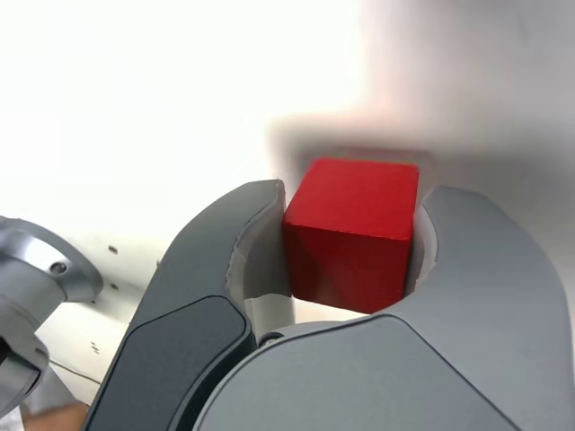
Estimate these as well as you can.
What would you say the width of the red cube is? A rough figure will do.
about 4 cm

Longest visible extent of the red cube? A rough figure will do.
about 5 cm

